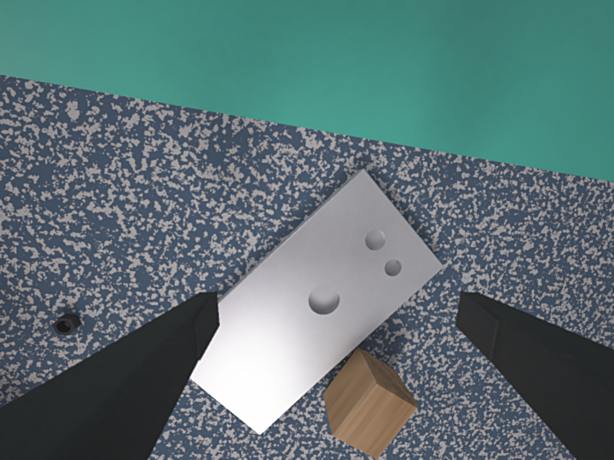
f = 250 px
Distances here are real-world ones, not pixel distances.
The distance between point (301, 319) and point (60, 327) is 12.9cm.
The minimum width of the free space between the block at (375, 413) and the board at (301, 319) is 0.6cm.
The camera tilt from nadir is 11°.
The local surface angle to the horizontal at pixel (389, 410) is 0°.
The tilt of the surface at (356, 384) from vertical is 0°.
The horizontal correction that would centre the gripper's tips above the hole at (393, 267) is 4.3cm.
